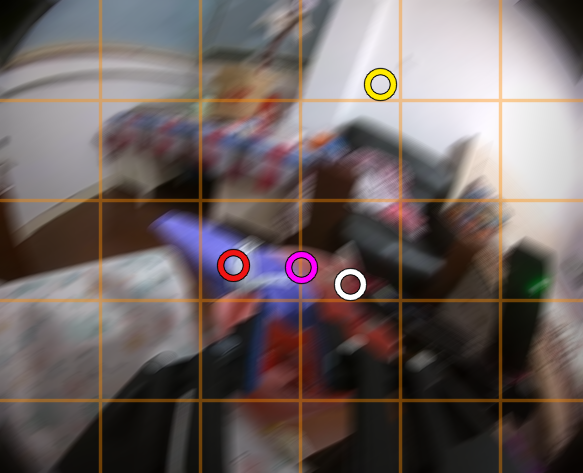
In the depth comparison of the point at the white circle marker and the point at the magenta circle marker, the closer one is the point at the white circle marker.
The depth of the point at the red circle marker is 10.9 cm.
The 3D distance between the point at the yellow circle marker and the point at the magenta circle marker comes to 147.8 cm.
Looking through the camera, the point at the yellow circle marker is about 111.3 cm away.
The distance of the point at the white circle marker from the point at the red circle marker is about 13.0 cm.
